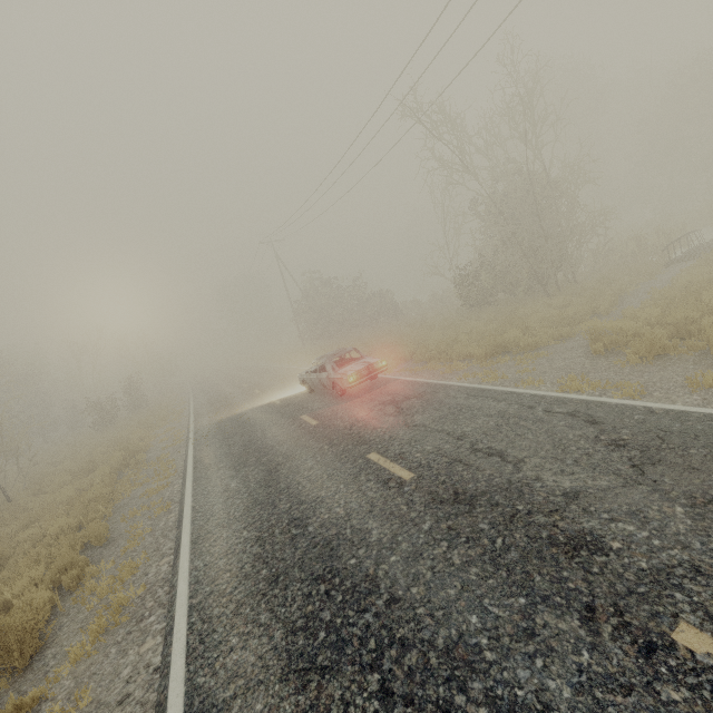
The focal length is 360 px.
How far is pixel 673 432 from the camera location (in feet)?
15.5

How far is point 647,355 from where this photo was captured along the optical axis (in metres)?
7.69

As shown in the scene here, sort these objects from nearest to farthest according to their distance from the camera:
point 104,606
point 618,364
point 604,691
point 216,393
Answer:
1. point 604,691
2. point 104,606
3. point 618,364
4. point 216,393

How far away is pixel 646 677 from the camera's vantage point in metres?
2.36

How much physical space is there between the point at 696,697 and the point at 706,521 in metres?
1.69

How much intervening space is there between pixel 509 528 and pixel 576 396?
12.8 feet

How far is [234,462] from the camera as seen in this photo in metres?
9.62

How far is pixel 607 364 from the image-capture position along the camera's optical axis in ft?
26.5

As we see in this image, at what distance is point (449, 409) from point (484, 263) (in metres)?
15.2

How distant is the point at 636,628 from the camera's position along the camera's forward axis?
2.64 m

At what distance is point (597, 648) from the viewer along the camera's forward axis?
8.56ft

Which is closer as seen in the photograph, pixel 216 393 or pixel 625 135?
pixel 216 393

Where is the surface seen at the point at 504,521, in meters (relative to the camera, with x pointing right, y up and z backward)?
(1.71, -1.91, -4.12)

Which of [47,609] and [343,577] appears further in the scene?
[47,609]

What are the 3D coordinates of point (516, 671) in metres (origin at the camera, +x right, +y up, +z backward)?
(1.19, -2.34, -2.66)

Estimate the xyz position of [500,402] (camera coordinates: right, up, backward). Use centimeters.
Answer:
(306, -98, -755)

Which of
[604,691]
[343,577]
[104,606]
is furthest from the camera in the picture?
[104,606]

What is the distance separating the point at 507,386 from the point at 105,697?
8.66 metres

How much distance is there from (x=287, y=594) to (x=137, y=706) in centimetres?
177

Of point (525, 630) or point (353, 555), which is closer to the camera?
point (525, 630)

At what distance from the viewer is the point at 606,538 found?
136 inches

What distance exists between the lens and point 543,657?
2.68 meters
